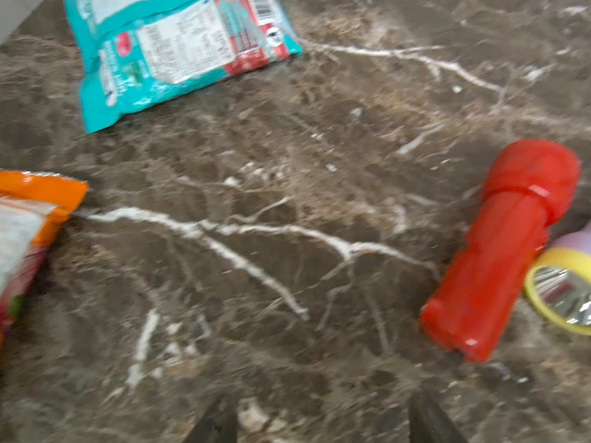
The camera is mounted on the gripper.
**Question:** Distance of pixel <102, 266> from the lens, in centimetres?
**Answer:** approximately 20.0 centimetres

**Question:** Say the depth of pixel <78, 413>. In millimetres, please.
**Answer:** approximately 169 millimetres

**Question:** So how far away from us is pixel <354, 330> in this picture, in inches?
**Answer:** approximately 6.9 inches

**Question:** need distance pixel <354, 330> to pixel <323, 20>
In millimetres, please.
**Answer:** approximately 242 millimetres

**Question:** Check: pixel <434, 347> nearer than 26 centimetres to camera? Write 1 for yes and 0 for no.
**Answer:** 1

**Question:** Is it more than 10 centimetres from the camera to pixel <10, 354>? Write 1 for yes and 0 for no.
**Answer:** 1

